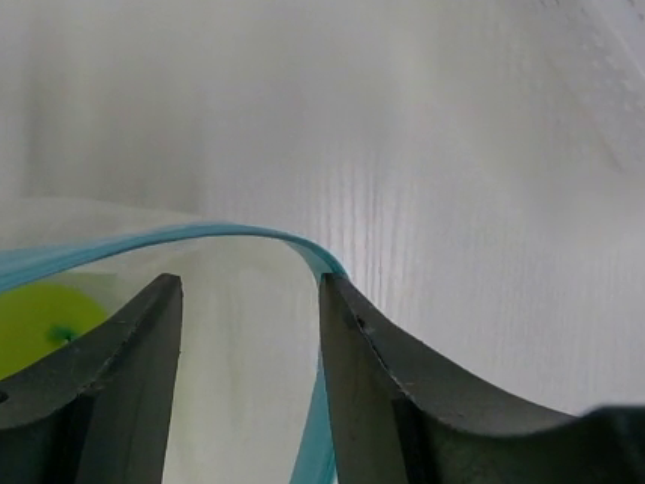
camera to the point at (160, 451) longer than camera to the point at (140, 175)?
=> nope
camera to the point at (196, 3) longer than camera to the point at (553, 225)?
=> nope
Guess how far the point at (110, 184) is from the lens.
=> 27.1 cm
